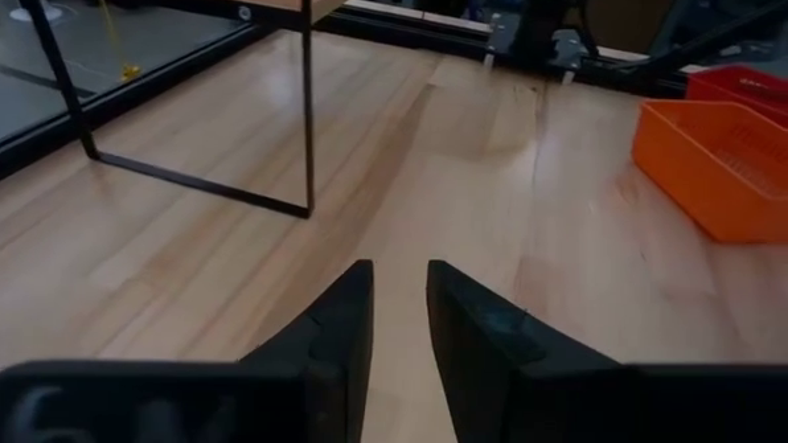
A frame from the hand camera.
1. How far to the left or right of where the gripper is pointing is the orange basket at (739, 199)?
26.5 cm right, more or less.
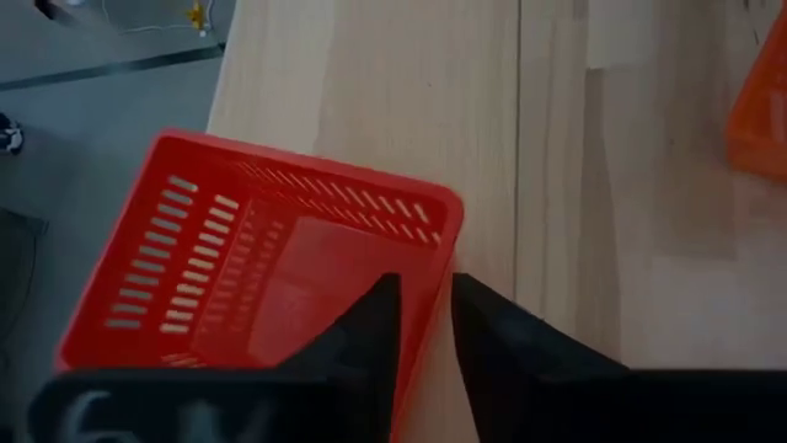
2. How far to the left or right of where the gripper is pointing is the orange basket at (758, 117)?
20.0 cm right, more or less.
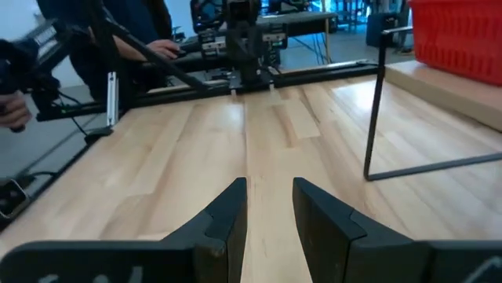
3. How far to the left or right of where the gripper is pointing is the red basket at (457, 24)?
14.8 cm right, more or less.
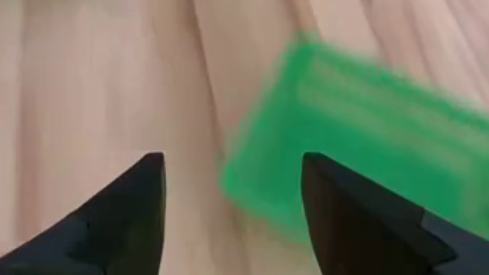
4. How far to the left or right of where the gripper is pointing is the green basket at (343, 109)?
9.2 cm right, more or less.
